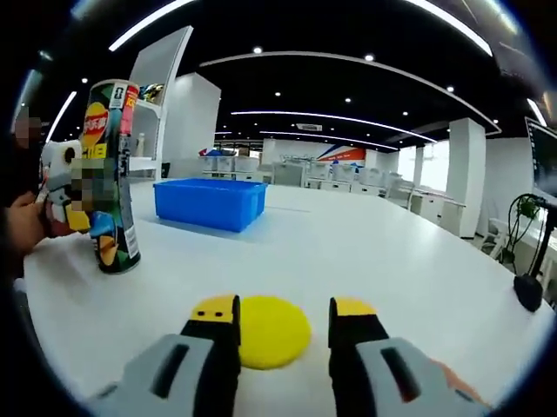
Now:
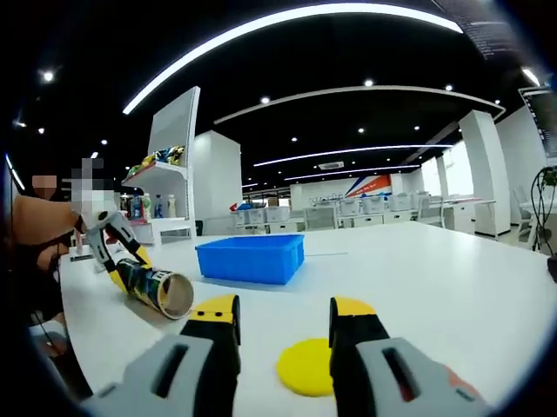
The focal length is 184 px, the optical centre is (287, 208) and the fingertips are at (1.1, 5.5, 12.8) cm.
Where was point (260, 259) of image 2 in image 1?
[219, 204]
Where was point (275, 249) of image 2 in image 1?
[235, 194]
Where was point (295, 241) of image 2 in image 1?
[257, 189]
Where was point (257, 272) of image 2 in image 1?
[213, 217]
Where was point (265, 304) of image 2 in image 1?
[218, 252]
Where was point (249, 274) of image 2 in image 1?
[204, 218]
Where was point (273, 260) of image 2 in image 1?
[232, 206]
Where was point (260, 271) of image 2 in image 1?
[217, 217]
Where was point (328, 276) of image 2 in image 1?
[287, 231]
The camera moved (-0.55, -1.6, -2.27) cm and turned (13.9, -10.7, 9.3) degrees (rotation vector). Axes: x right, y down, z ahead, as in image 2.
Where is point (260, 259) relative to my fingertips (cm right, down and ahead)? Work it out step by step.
In image 1: (219, 204)
Lens distortion: small
Without the rotation = (219, 204) rotated by (-13.9, 10.7, -9.3) degrees = (258, 257)
Disparity in x = 258 − 260 = -2 px, too small to triangulate
Estimated depth ≈ 33.5 cm
Right of the camera ≈ -5.1 cm
Down from the camera ≈ 9.5 cm
Offset = (right, down, depth) − fingertips = (-5.1, 9.5, 33.5) − (1.1, 5.5, 12.8) = (-6.2, 4.0, 20.7) cm
Between the fingers? no
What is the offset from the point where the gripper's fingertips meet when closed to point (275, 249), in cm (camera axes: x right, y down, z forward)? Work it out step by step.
In image 1: (235, 194)
Lens distortion: small
Without the rotation = (235, 194) rotated by (-13.9, 10.7, -9.3) degrees = (272, 244)
Disparity in y = 244 − 249 = -5 px, too small to triangulate
Estimated depth ≈ 32.4 cm
Right of the camera ≈ -2.2 cm
Down from the camera ≈ 7.4 cm
Offset = (right, down, depth) − fingertips = (-2.2, 7.4, 32.4) − (1.1, 5.5, 12.8) = (-3.3, 1.9, 19.6) cm
Between the fingers? no
